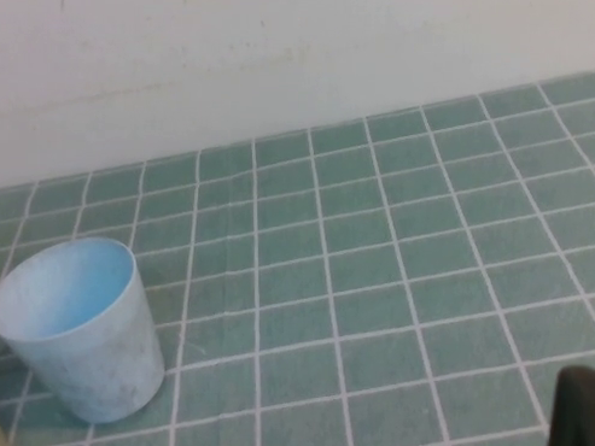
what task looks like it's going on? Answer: maybe reaching for the cup
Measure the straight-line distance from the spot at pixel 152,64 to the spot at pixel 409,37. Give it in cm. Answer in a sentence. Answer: The 3D distance between the spot at pixel 152,64 and the spot at pixel 409,37 comes to 19.7 centimeters.
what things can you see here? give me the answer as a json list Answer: ["light blue cup", "green tiled surface", "white wall", "dark object at the lower right edge"]
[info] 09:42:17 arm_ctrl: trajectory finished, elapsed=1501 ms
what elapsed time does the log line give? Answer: 1501 ms
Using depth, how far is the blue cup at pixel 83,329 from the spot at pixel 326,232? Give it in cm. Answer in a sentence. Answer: From the blue cup at pixel 83,329 to the spot at pixel 326,232 it is 19.3 centimeters.
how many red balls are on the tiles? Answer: there are no red balls there.
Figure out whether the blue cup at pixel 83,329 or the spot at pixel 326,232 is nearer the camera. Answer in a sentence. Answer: The spot at pixel 326,232 and the blue cup at pixel 83,329 differ in depth, and the closer of them is the blue cup at pixel 83,329.
